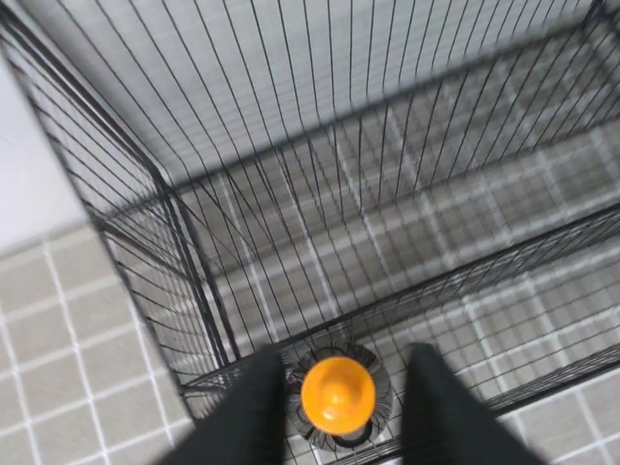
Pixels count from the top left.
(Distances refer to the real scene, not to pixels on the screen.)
distance between point (540,174) and point (542,26): 114 mm
point (540,174) depth estimate: 453 mm
point (131,361) z distance from camera: 444 mm
sensor-to-point (542,26) distance: 446 mm
